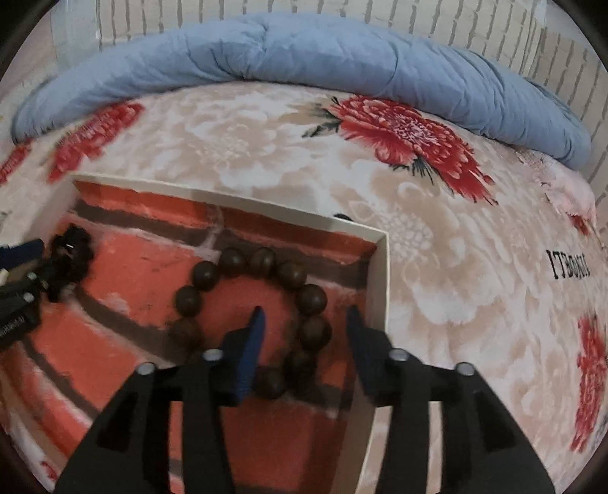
the spot at pixel 146,268 observed depth:
14.2 cm
true distance the spot at pixel 310,368 to the spot at pixel 174,375:
7.6 cm
box wall position in the image:
380,285
